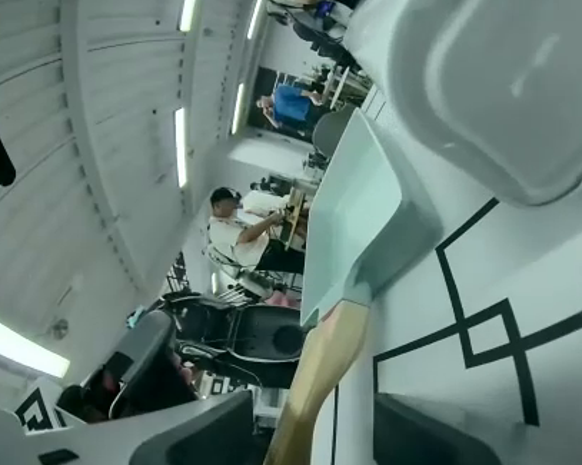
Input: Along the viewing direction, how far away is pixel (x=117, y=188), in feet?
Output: 8.2
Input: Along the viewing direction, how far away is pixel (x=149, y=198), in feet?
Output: 10.9
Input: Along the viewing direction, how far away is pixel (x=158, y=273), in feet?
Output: 12.4
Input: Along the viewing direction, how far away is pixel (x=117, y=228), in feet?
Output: 7.9
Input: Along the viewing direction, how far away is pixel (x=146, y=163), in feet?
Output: 9.9
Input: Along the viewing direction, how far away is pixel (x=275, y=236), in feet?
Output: 7.4
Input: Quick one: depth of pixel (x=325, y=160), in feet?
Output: 18.3
